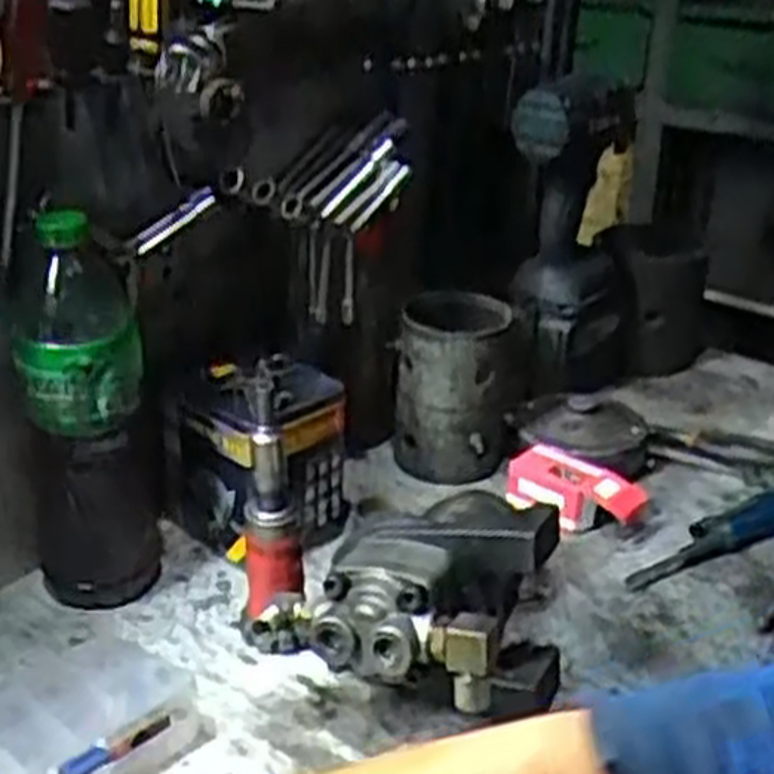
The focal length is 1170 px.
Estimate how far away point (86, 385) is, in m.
0.727
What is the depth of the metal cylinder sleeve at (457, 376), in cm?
95.1
